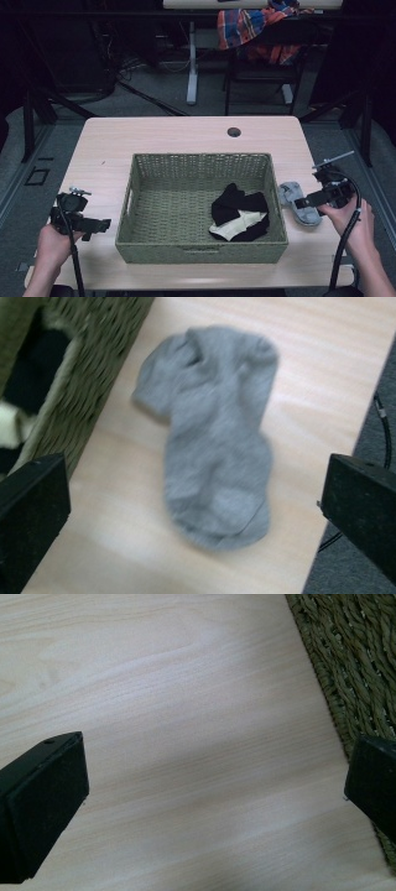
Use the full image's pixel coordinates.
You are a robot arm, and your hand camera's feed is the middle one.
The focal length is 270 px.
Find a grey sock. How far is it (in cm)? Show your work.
Pixel: (214, 432)
Edges: (196, 543), (208, 327)
Span in the image = √((208 − 196)² + (543 − 327)²) = 216 px
Physical span ≈ 15.1 cm
Depth = focal length × physical span ÷ span in the image = 270 × 15.1 ÷ 216 = 18.9 cm
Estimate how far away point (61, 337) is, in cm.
19.6
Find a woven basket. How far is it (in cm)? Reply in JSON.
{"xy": [88, 371], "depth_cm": 16.2}
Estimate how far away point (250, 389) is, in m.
0.198
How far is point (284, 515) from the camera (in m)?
0.190
